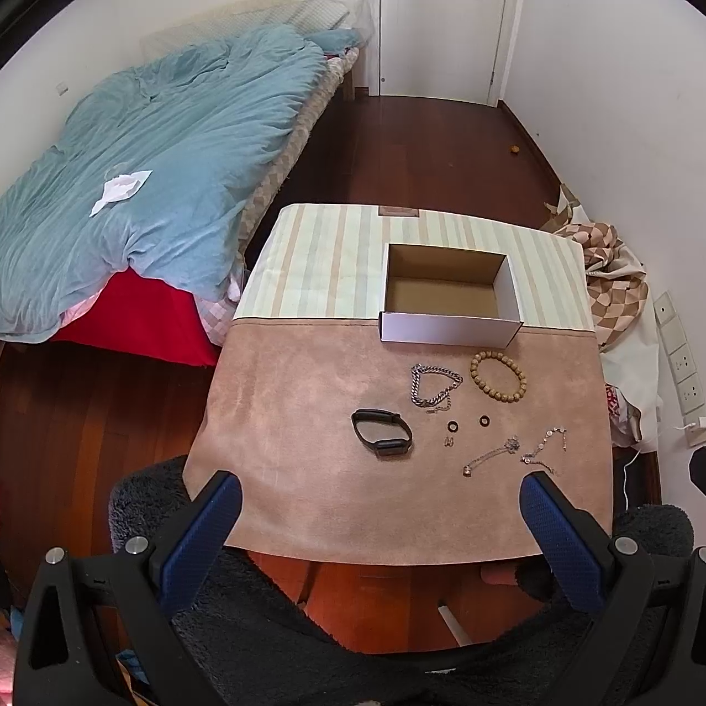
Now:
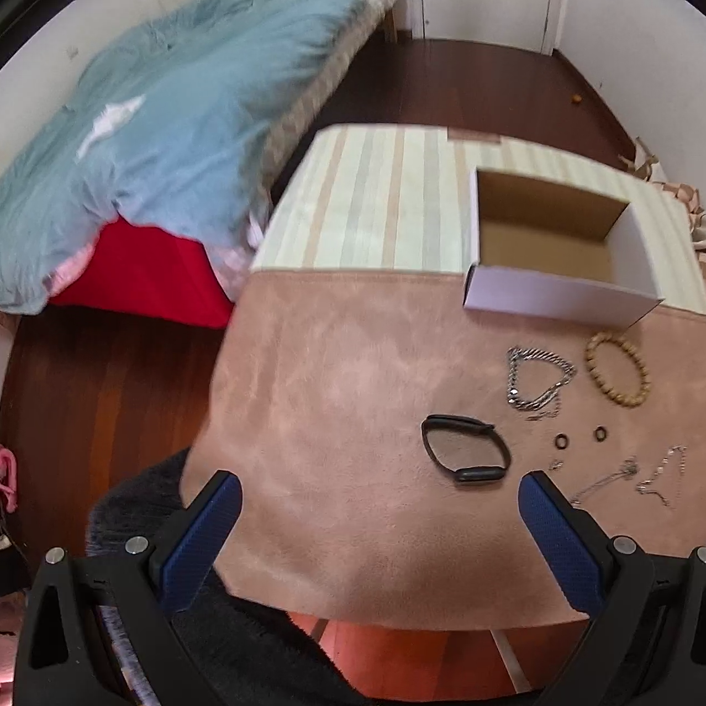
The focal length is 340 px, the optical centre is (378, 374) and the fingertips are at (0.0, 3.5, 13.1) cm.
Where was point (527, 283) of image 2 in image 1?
[421, 321]
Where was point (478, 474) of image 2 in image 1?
[388, 444]
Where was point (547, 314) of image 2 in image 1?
[439, 341]
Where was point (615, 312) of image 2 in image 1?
[491, 336]
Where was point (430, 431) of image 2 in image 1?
[358, 422]
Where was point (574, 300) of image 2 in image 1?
[457, 330]
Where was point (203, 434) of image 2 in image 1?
[201, 432]
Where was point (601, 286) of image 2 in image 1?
[476, 319]
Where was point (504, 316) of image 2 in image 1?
[410, 345]
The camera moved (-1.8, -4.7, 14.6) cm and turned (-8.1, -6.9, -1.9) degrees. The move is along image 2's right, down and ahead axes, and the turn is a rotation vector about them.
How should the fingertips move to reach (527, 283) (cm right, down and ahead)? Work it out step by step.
In image 1: (421, 321)
Lens distortion: too large to triangulate
Depth by eye ≈ 24.5 cm
Right of the camera ≈ 11.8 cm
Down from the camera ≈ -7.2 cm
Offset = (right, down, depth) - fingertips = (11.8, -7.2, 24.5) - (0.0, 3.5, 13.1) = (11.8, -10.7, 11.4) cm
Would closing now pinch that exact spot? no
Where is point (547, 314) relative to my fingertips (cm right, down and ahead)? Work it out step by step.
In image 1: (439, 341)
Lens distortion: too large to triangulate
Depth by eye ≈ 28.7 cm
Right of the camera ≈ 15.8 cm
Down from the camera ≈ -5.7 cm
Offset = (right, down, depth) - fingertips = (15.8, -5.7, 28.7) - (0.0, 3.5, 13.1) = (15.8, -9.2, 15.6) cm
Would closing now pinch that exact spot? no
